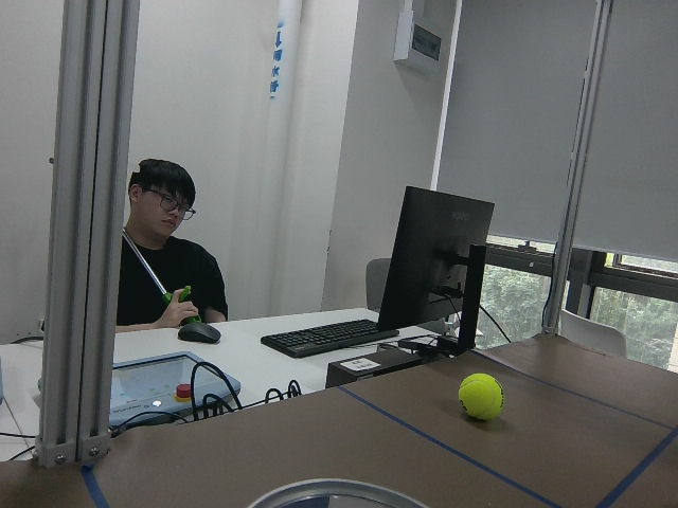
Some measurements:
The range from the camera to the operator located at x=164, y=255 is 61 inches.
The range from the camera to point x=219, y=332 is 51 inches.
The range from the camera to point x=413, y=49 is 104 inches.
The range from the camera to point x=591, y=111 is 49 inches.
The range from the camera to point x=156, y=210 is 57 inches.
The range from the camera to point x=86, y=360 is 20 inches.
